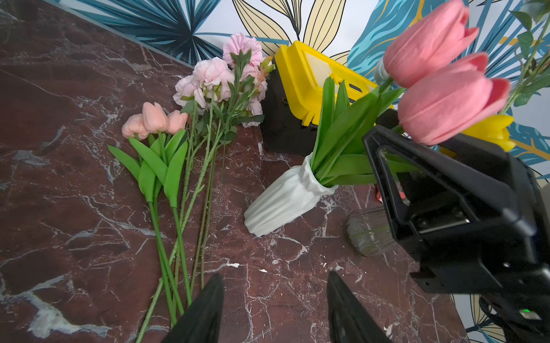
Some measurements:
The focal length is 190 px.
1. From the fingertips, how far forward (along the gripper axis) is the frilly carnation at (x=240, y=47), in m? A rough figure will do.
Roughly 0.36 meters ahead of the tips.
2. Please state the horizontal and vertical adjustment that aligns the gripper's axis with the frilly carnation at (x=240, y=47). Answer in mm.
The sideways and vertical offset from the gripper's axis to the frilly carnation at (x=240, y=47) is 63 millimeters to the left and 118 millimeters up.
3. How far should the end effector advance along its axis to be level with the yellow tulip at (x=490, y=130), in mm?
The yellow tulip at (x=490, y=130): 78 millimeters.
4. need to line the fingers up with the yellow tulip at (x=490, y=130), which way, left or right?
right
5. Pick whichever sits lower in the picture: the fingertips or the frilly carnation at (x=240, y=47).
In the picture, the fingertips appear lower than the frilly carnation at (x=240, y=47).
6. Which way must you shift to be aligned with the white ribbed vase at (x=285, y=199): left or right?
Right, no doubt.
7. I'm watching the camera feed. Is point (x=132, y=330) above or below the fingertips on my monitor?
In the photo, point (x=132, y=330) is below the fingertips.
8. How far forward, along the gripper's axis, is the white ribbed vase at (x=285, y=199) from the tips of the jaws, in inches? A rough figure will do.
Approximately 6 inches.
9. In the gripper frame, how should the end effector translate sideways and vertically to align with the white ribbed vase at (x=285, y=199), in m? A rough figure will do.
It's 0.01 meters to the right and 0.05 meters down in the gripper's frame.
